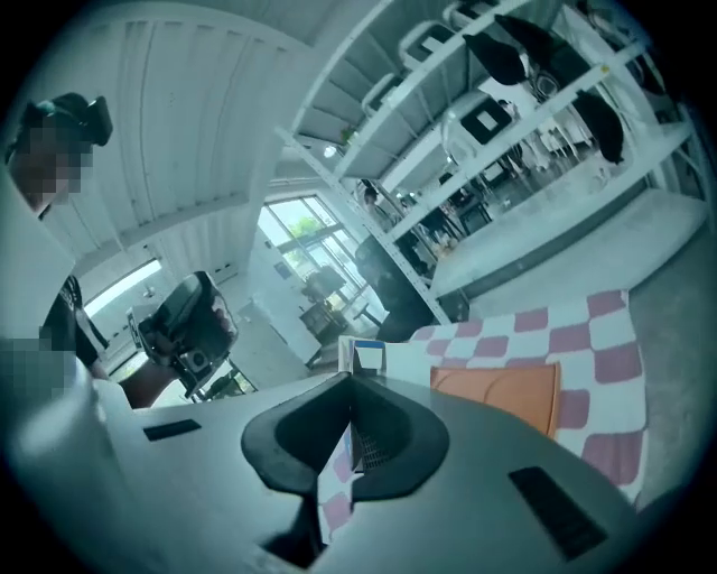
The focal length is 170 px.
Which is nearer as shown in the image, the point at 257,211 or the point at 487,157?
the point at 487,157

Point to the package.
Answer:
[363,357]

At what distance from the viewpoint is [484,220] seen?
6.873 feet

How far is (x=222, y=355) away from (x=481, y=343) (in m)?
0.556

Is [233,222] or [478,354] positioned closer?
[478,354]

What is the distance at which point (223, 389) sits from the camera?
7.341 ft

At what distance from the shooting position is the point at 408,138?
894 millimetres

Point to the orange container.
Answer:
[504,392]

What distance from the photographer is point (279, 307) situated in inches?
141.71

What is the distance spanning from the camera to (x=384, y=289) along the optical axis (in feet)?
5.331

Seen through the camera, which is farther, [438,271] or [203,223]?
[203,223]

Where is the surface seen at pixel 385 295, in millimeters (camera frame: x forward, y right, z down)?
(1637, 286, 76)

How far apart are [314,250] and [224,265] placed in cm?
257.4

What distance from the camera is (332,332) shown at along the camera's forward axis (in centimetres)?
382.0

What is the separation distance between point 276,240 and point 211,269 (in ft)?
6.607

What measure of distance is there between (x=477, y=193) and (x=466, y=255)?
162.4cm

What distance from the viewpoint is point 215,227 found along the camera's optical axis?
2086mm

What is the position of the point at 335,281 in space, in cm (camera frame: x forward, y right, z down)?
(471.7, -59.3, -16.1)

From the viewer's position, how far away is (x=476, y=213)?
223.8cm
